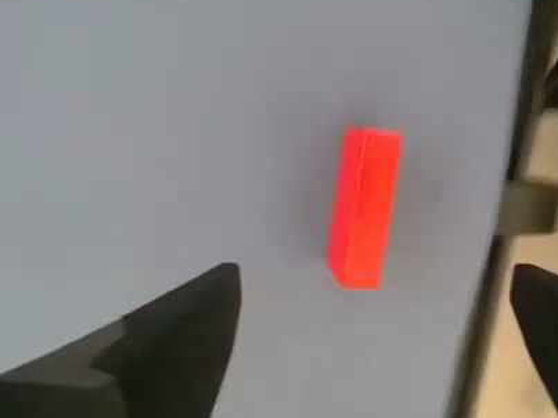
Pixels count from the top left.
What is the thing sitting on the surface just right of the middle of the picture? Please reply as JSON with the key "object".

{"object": "red block"}

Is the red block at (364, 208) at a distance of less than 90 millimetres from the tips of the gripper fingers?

yep

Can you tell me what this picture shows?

A bright red block rests on a plain grey surface, with dark gripper fingers poking in at the lower left and right edges.

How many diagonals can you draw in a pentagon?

A pentagon has five diagonals.

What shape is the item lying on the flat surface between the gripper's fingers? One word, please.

Cuboid

